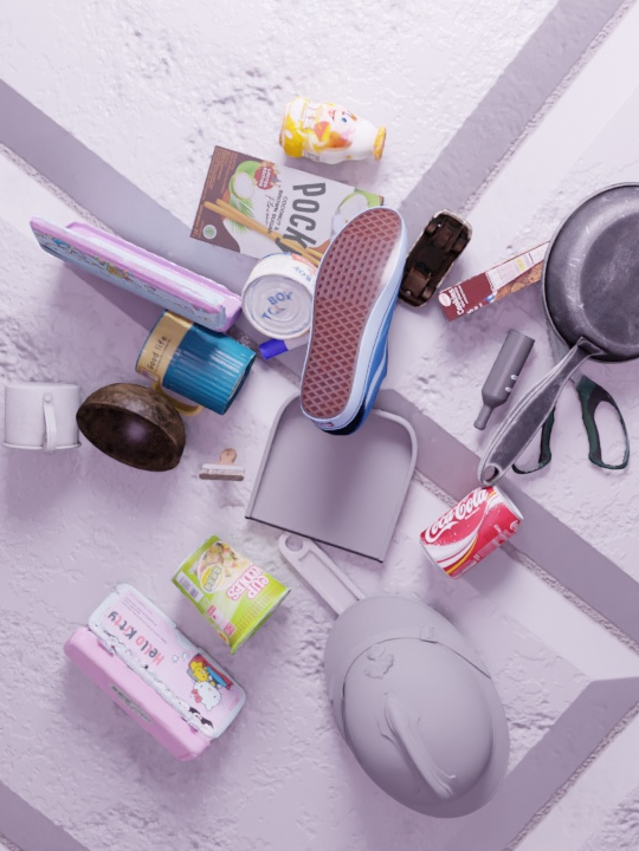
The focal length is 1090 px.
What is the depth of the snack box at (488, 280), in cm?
114.5
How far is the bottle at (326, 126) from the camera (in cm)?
113.2
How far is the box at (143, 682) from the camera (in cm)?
124.5
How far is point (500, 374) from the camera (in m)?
1.16
